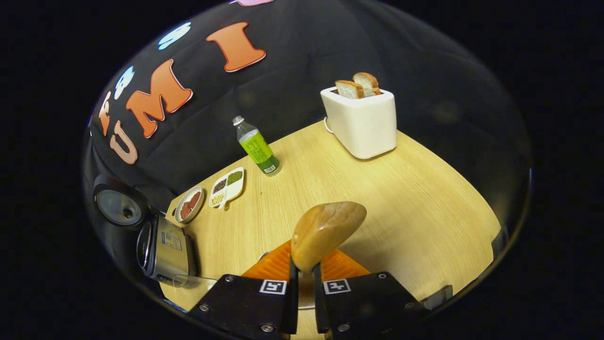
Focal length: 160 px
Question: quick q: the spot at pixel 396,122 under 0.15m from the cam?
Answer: no

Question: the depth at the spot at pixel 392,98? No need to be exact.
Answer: 0.22m

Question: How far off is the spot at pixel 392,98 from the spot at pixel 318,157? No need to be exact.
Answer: 0.26m

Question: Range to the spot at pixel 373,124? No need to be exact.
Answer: 0.25m

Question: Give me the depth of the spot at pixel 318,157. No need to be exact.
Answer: 0.41m

